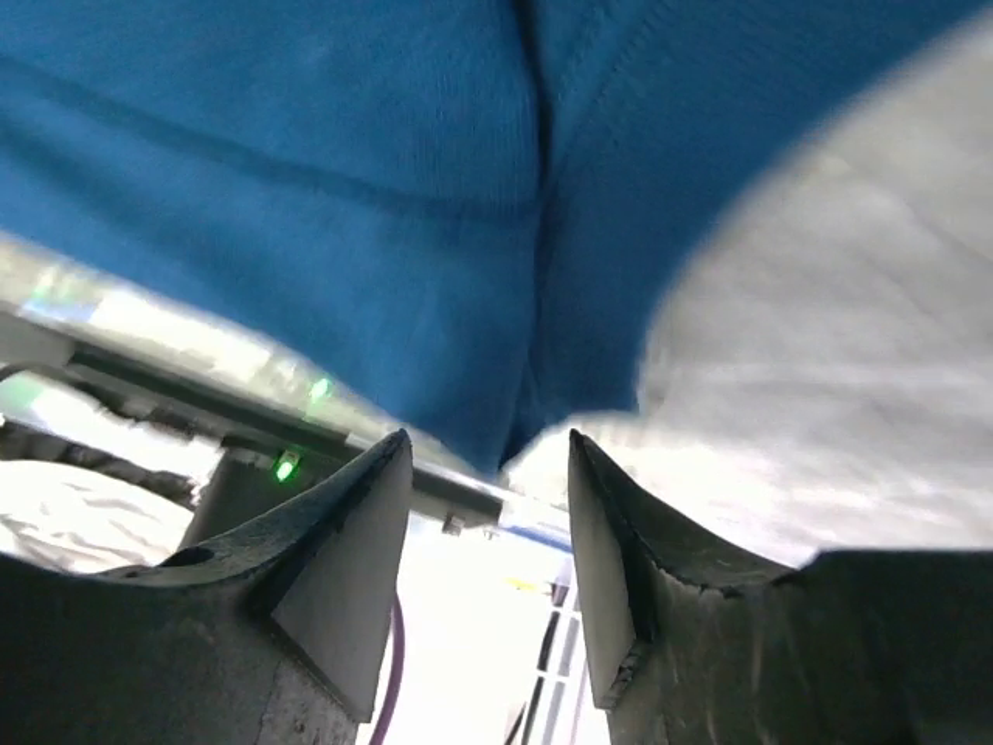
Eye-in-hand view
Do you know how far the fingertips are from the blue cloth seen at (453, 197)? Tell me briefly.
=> The blue cloth seen at (453, 197) sits 0.075 m from the gripper's fingertips.
